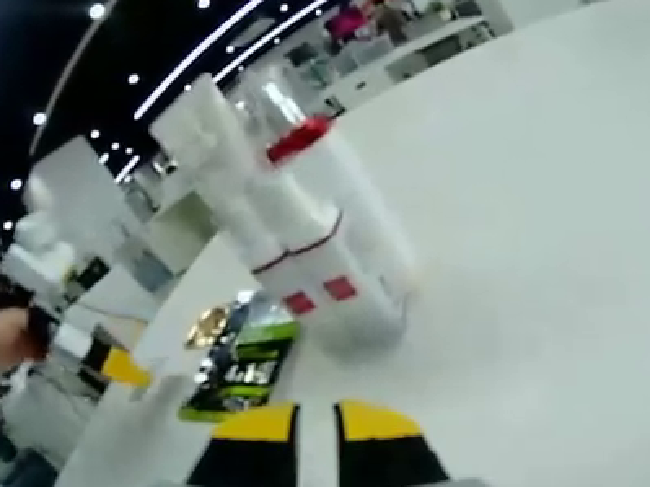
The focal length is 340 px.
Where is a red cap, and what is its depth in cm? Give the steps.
Pixel: (313, 126)
Endpoints: (270, 161), (327, 117)
Size in the image = sqrt((327 - 270)**2 + (161 - 117)**2) = 72 px
Actual size ~ 3.9 cm
Depth = focal length * actual size / size in the image = 340 * 3.9 / 72 = 18.4 cm
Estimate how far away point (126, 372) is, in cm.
25.9
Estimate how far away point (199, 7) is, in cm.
322.1
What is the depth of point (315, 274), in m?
0.18
